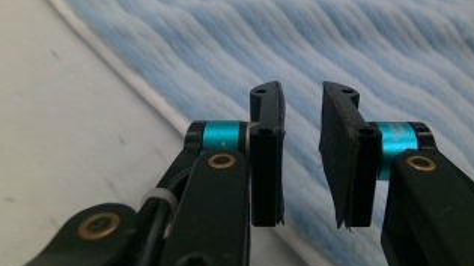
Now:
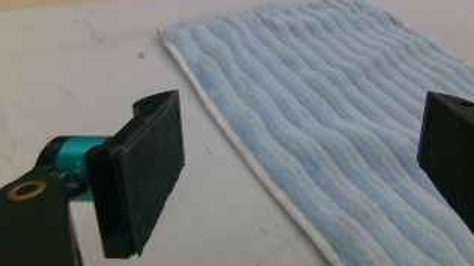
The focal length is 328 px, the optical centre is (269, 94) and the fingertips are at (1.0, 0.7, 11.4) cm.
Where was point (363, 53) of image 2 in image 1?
out of view
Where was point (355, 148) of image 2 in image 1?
[243, 17]
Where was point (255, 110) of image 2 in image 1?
out of view
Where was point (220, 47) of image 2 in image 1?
out of view
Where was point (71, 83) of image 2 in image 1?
out of view
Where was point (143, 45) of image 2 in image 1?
out of view
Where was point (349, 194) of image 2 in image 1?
[229, 72]
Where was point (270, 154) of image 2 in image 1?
[124, 34]
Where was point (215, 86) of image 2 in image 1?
out of view
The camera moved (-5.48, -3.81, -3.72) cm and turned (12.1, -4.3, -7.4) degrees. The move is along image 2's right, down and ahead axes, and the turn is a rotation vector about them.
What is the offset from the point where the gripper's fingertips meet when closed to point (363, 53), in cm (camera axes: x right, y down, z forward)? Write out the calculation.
Match in image 1: out of view, so can't triangulate
Depth by eye ≈ 31.2 cm
Right of the camera = (x - centre x) · depth / focal length = (363 - 269) · 31.2 / 328 = 8.9 cm
Down from the camera = (y - centre y) · depth / focal length = (53 - 94) · 31.2 / 328 = -3.9 cm
From the fingertips = (right, down, depth) - fingertips = (8.9, -3.9, 31.2) - (1.0, 0.7, 11.4) = (7.9, -4.6, 19.8) cm
Would the fingertips close on that exact spot? no
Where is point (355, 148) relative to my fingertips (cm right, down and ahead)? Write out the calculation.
Match in image 1: (243, 17)
Lens distortion: small
With the camera's turn undone = (243, 17) rotated by (-12.1, 4.3, 7.4) degrees = (273, 87)
Disparity in x = 273 - 355 = -82 px
Pixels from centre = 273 - 269 = 4 px
Depth = (focal length · move right - pixels from centre · move ahead) / disparity = (328 · (-5.48) - 4 · (-3.72)) / (-82) = (-1797.44 - (-14.88)) / (-82) = -1782.56 / (-82) = 21.7 cm
Right of the camera = (x - centre x) · depth / focal length = (355 - 269) · 21.7 / 328 = 5.7 cm
Down from the camera = (y - centre y) · depth / focal length = (148 - 94) · 21.7 / 328 = 3.6 cm
From the fingertips = (right, down, depth) - fingertips = (5.7, 3.6, 21.7) - (1.0, 0.7, 11.4) = (4.7, 2.9, 10.3) cm
Would the fingertips close on that exact spot? no
